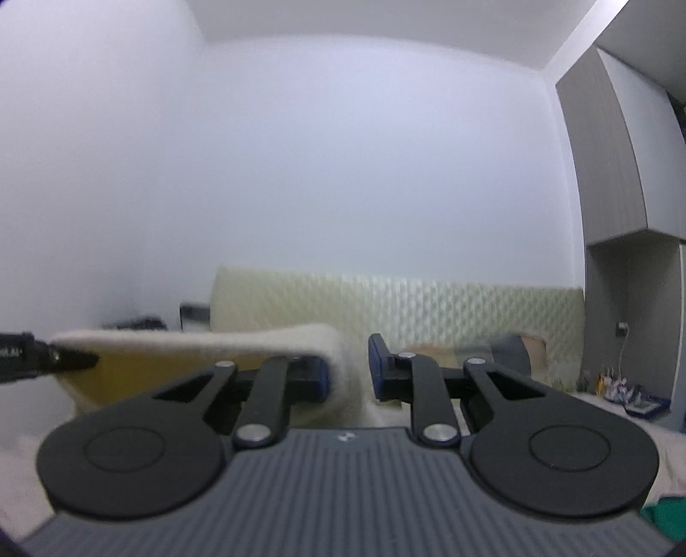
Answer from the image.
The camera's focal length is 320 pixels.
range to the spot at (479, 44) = 1.45 meters
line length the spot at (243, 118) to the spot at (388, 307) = 1.23 meters
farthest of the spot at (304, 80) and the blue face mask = can't see any blue face mask
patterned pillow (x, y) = (514, 347)
